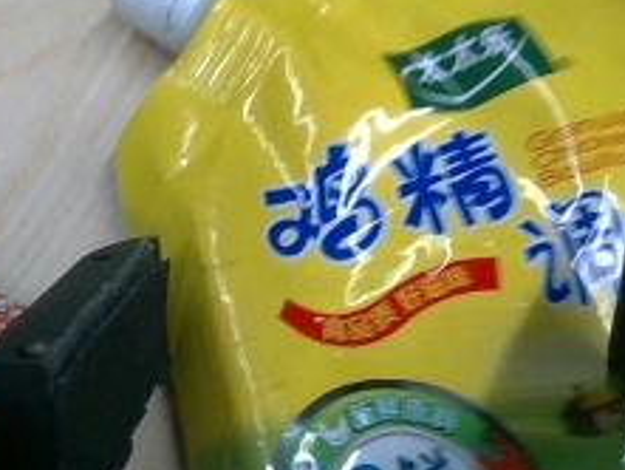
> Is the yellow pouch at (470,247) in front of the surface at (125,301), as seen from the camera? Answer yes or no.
No
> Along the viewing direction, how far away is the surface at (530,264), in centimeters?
10.4
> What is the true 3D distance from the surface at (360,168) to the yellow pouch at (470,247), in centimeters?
2.5
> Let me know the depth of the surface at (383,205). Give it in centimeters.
11.0
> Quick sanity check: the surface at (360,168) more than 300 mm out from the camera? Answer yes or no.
No
